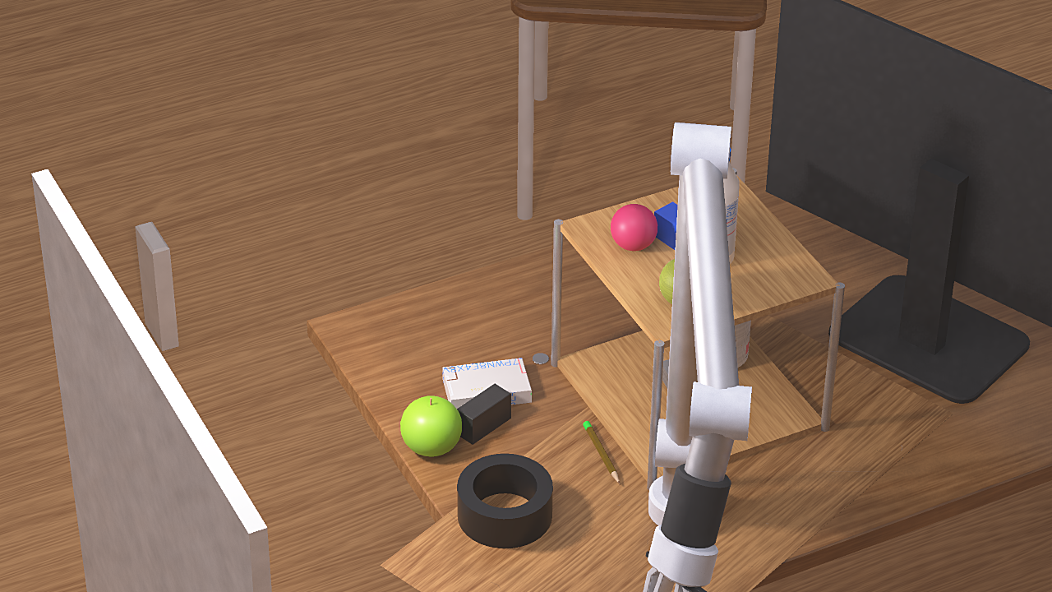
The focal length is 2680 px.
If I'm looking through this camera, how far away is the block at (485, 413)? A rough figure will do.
About 11 ft.
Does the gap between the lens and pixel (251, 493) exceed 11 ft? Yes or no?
Yes.
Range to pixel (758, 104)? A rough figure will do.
About 17 ft.
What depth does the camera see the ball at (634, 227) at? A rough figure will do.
About 10 ft.
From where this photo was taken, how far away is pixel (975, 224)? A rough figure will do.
About 11 ft.
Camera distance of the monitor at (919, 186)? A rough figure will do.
About 11 ft.
